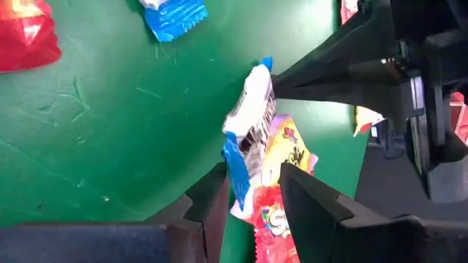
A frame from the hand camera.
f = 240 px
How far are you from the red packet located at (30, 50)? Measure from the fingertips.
3.5 in
